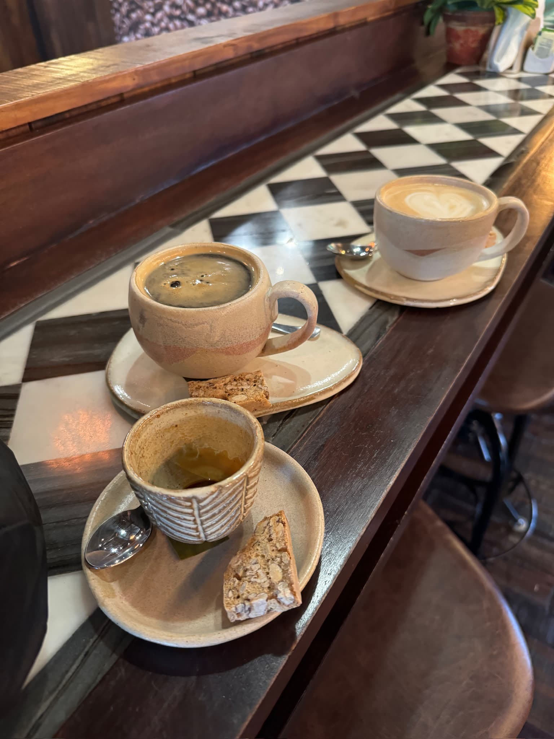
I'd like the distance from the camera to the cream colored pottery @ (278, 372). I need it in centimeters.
48
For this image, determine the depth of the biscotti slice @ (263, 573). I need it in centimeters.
34
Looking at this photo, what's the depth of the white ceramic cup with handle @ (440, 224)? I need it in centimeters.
50
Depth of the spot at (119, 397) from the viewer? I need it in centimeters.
45
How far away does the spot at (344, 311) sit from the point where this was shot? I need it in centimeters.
55
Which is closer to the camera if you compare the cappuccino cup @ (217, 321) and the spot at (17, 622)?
spot at (17, 622)
